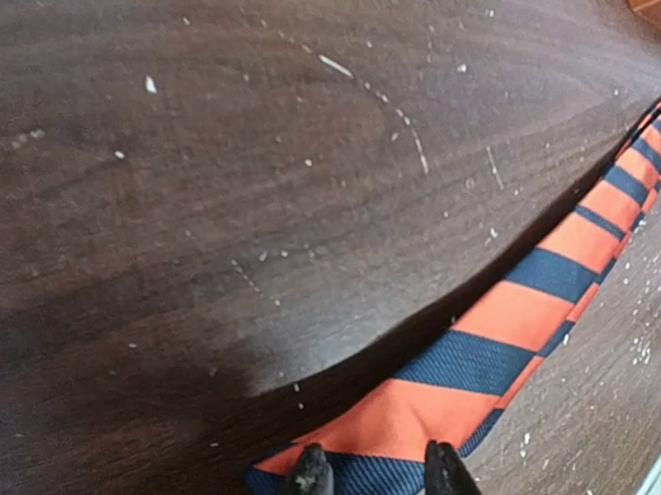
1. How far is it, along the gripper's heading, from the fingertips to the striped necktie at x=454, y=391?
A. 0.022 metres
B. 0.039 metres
B
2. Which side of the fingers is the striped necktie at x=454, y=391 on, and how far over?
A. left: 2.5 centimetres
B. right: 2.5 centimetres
B
